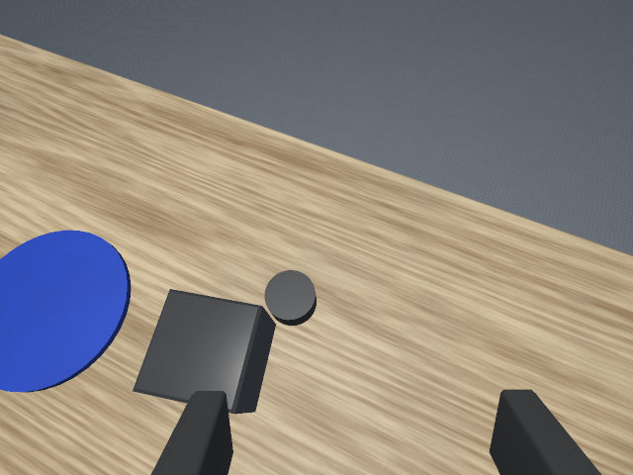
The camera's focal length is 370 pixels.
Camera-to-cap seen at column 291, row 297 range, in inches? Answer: 7.1 in
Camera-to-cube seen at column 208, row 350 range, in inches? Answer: 5.7 in
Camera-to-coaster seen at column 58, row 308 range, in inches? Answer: 7.7 in
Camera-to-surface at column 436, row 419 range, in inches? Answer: 6.7 in
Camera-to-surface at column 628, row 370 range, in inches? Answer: 6.8 in
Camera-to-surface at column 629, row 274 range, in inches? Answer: 7.6 in
